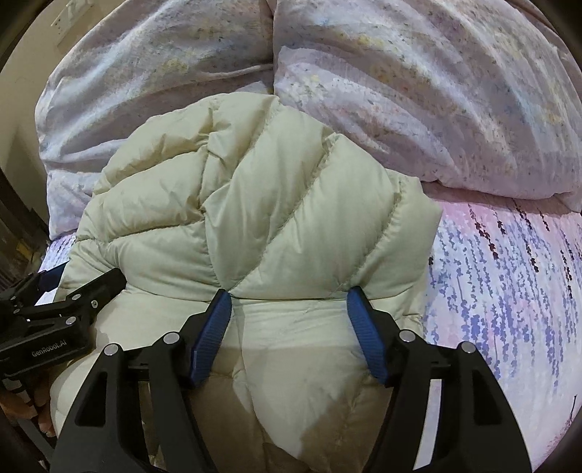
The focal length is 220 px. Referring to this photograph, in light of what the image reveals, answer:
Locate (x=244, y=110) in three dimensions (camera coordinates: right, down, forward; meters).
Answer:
(-0.024, -0.069, 0.107)

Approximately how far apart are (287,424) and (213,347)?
0.155 feet

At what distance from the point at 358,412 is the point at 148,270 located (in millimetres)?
133

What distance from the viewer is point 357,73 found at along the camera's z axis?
0.506 ft

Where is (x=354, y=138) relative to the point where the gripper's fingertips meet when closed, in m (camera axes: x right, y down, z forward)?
(0.056, -0.124, 0.050)

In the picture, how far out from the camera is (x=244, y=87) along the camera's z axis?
21.9 cm

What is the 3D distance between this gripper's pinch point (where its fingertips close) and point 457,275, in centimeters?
14.5

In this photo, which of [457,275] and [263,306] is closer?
[263,306]

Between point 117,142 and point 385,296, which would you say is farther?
point 117,142

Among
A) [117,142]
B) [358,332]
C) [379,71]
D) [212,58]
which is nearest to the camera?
[358,332]

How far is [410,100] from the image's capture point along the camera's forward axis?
0.15m

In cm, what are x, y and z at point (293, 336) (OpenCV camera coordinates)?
(0.1, 4.7, 10.0)

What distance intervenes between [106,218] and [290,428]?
0.16 m

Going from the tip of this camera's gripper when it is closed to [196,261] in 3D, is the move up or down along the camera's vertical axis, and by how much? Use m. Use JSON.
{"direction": "up", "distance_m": 0.024}

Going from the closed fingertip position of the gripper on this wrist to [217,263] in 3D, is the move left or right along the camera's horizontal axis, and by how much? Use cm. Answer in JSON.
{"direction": "left", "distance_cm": 3.7}

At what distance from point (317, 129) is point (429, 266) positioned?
0.476ft

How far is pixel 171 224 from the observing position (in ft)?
0.36

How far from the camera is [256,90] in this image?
22.0 centimetres

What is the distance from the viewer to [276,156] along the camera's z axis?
0.325 feet

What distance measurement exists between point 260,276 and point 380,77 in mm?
187

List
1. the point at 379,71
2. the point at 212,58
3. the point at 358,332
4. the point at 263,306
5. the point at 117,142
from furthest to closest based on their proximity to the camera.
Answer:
the point at 117,142
the point at 212,58
the point at 379,71
the point at 263,306
the point at 358,332

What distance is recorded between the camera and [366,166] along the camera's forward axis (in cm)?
10.1

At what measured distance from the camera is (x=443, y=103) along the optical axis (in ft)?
0.43

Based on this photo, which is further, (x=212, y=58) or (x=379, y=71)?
(x=212, y=58)

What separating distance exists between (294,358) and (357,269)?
0.170ft

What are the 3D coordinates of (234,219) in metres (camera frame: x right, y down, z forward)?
(-0.026, -0.008, 0.102)

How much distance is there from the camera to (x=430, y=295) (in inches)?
5.90
